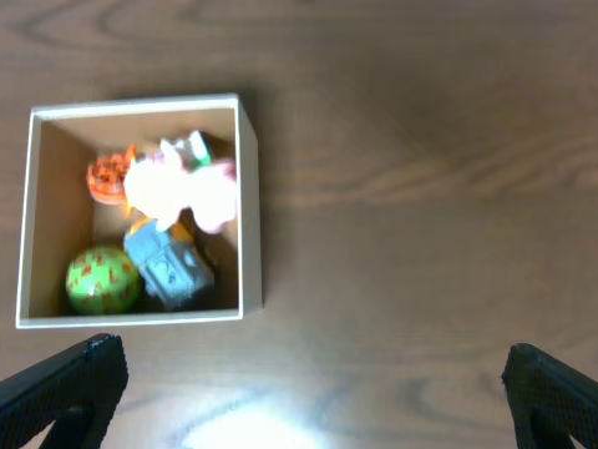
The Euclidean distance from the gripper fingertips to the green patterned ball is 33.6 centimetres.
